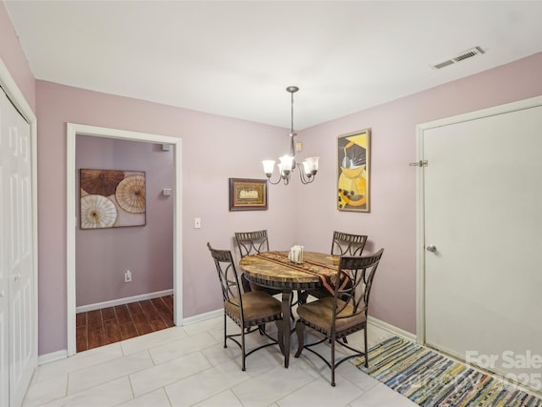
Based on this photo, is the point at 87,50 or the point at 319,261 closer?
the point at 87,50

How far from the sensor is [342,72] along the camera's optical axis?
2357 millimetres

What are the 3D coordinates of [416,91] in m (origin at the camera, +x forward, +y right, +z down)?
(2.76, 1.44, -1.11)

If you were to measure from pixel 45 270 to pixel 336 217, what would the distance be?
3.17 meters

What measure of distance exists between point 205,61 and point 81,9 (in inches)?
33.0

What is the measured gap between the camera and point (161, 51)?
1972mm

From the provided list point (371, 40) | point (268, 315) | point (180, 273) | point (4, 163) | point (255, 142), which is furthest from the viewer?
point (255, 142)

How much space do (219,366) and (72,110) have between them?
2679 mm

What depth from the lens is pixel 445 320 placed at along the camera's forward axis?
102 inches

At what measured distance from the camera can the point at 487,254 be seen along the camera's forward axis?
2343mm

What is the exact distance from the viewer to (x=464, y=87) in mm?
2452

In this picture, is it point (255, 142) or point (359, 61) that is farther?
point (255, 142)

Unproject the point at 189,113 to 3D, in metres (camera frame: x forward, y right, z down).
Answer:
(3.14, -0.97, -1.05)

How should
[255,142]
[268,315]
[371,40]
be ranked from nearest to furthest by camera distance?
[371,40] < [268,315] < [255,142]

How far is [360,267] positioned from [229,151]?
220cm

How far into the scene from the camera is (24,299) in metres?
1.85

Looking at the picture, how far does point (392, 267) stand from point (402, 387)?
1174 mm

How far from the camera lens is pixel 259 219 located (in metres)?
3.78

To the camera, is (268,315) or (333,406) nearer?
(333,406)

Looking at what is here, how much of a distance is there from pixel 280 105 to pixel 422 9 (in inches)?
66.7

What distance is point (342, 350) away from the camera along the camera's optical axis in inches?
102

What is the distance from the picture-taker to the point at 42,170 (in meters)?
2.30

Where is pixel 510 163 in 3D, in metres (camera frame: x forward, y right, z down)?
(2.21, 1.87, -0.31)
